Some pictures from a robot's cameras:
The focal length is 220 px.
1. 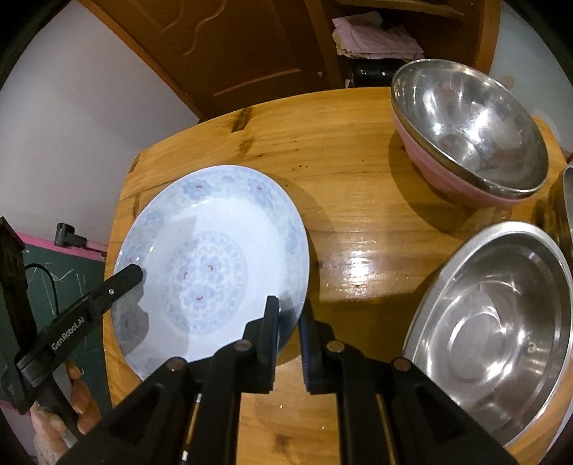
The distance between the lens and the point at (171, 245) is 176 millimetres.
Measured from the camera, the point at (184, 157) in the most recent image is 233 millimetres away.
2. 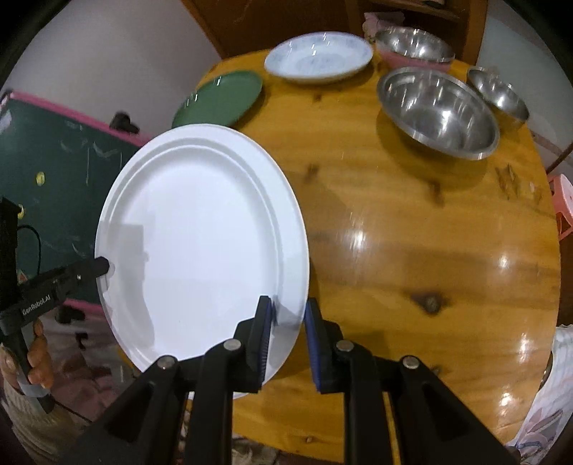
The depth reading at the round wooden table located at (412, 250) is 183 millimetres.
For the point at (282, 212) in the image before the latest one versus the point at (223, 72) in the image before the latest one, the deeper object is the point at (223, 72) in the image before the latest one.
